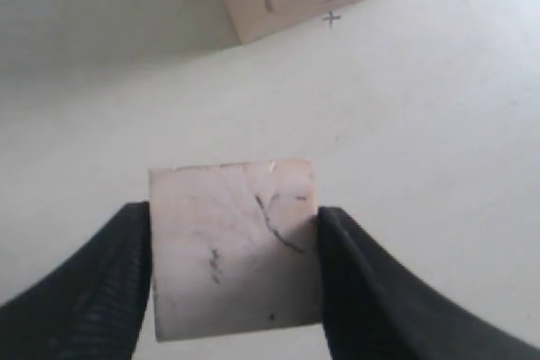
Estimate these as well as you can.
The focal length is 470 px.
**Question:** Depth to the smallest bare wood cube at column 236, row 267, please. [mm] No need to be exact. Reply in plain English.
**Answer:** 107 mm.

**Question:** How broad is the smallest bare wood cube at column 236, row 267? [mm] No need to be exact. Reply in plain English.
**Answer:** About 37 mm.

